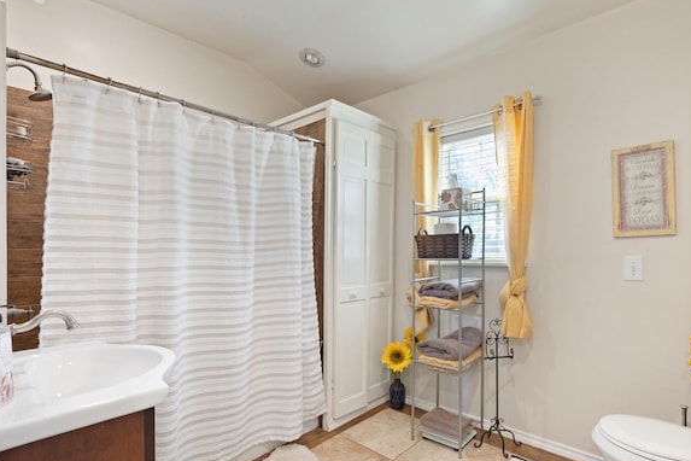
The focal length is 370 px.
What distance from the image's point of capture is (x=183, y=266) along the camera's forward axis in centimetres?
183

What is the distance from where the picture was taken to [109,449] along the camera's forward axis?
34.8 inches

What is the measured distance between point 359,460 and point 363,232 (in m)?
1.37

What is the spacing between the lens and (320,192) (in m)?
2.53

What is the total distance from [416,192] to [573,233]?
1009mm

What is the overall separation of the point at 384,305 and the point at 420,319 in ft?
1.02

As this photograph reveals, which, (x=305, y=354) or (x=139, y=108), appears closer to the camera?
(x=139, y=108)

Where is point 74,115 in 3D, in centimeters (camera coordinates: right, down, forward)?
(-110, -47, 156)

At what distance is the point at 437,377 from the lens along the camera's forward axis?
255 centimetres

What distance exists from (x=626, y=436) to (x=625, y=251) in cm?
88

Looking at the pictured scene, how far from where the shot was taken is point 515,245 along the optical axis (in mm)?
2124

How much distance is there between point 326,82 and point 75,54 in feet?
5.14

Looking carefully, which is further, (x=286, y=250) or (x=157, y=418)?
(x=286, y=250)

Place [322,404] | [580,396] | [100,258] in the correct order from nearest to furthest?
[100,258] → [580,396] → [322,404]

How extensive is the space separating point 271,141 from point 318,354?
4.38 feet

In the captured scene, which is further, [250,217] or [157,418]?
[250,217]

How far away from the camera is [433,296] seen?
7.36 ft

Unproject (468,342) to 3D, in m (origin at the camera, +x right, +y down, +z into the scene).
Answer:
(0.74, 0.66, 2.20)

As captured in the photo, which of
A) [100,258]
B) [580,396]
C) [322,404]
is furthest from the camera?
[322,404]

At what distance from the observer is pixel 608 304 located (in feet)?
6.20

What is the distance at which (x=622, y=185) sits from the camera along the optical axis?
6.05 feet

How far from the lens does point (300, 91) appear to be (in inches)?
121

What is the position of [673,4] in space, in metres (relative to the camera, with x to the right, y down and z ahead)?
(1.57, -1.08, 1.72)
